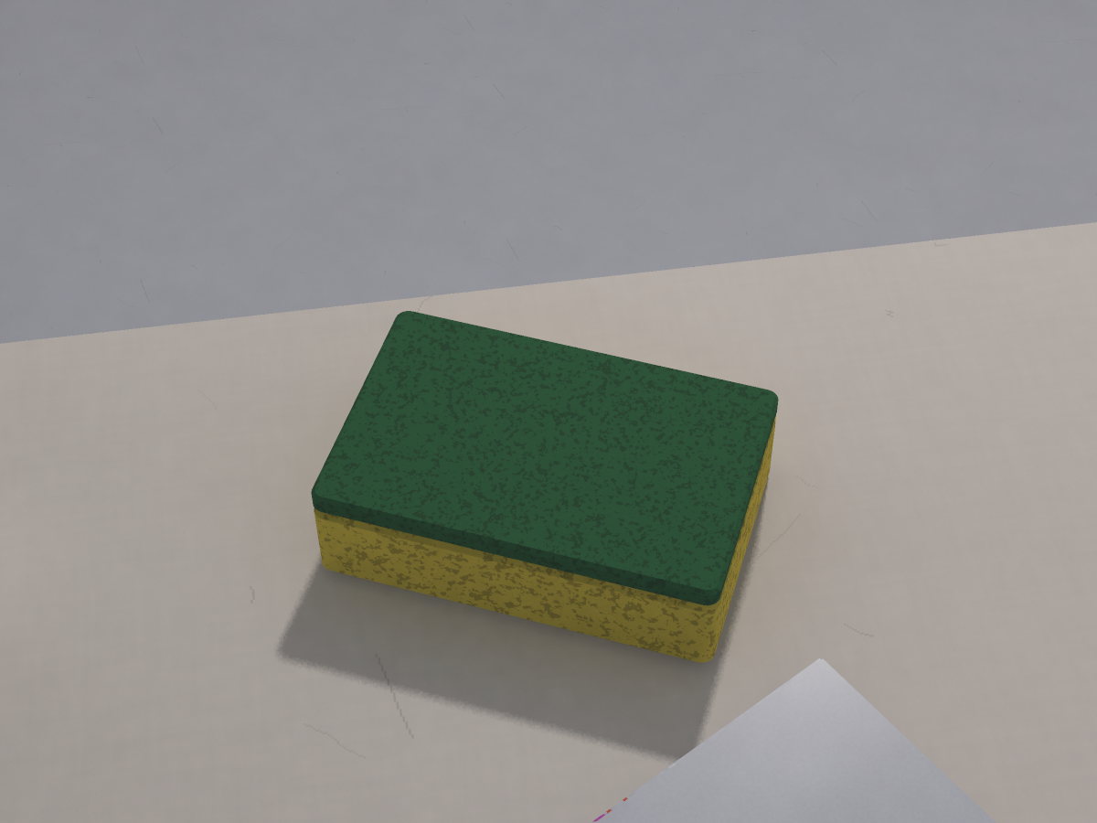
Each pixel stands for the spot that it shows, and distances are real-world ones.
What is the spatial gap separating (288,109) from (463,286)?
25.6 centimetres

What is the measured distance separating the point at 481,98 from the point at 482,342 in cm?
116.2

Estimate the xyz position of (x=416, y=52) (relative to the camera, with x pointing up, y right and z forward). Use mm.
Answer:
(307, -113, 1702)

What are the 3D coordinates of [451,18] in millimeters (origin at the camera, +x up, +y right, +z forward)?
(341, -85, 1732)

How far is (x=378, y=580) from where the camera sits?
1.680ft

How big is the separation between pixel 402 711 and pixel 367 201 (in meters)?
1.124

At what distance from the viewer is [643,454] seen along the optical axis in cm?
50.2

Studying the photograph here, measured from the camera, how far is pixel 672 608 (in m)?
0.483

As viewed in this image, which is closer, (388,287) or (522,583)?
(522,583)

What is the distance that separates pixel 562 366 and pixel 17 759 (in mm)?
168

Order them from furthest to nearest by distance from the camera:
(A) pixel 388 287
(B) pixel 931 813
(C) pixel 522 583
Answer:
(A) pixel 388 287 > (C) pixel 522 583 > (B) pixel 931 813

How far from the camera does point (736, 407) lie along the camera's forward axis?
512 millimetres

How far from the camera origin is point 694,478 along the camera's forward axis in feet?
1.630

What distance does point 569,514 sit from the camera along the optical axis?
49.0 centimetres

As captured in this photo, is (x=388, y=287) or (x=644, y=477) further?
(x=388, y=287)

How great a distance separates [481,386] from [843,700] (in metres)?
0.123

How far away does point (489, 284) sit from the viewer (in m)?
1.521

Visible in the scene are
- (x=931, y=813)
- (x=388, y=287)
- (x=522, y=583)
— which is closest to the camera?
(x=931, y=813)

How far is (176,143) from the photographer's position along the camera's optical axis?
1.629 metres

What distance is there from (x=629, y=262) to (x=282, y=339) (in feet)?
3.210

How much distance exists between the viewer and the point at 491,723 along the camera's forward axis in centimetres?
48.7

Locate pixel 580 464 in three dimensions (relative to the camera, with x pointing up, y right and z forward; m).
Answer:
(-0.013, 0.008, 0.500)

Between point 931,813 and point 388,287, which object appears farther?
point 388,287
